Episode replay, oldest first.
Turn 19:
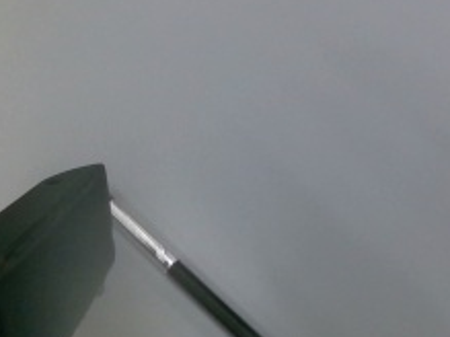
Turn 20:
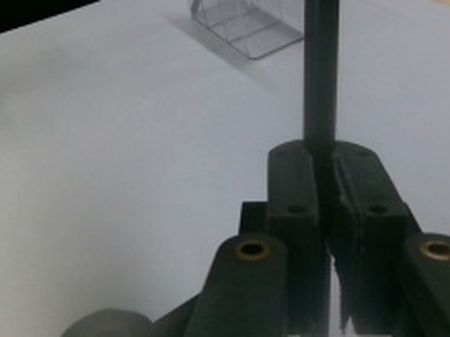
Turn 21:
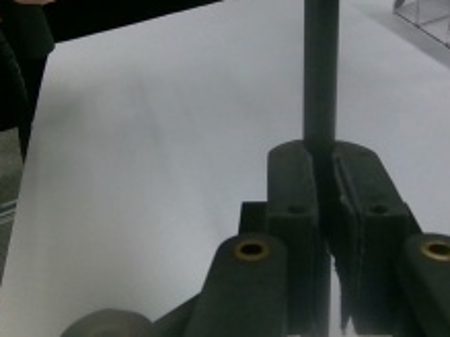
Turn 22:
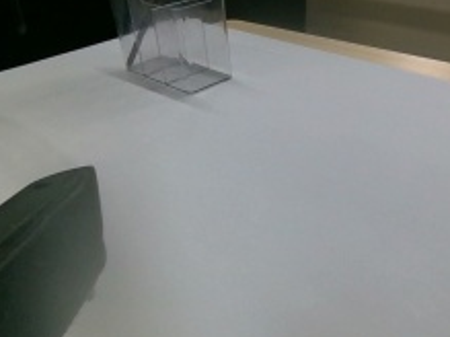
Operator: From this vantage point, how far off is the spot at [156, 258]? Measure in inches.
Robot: 10.3
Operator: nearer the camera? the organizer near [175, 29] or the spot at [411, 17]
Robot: organizer near [175, 29]
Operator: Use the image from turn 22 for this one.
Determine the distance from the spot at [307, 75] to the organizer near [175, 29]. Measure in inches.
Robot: 5.6
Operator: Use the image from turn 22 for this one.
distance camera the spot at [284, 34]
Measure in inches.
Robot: 26.4
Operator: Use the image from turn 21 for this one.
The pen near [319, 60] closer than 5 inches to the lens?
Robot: Yes.
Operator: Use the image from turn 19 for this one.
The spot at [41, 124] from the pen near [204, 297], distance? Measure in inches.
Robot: 4.7
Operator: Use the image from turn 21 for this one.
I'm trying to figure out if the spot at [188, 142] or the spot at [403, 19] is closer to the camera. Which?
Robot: spot at [188, 142]
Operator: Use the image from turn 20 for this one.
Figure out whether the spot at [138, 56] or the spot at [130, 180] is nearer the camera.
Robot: spot at [130, 180]
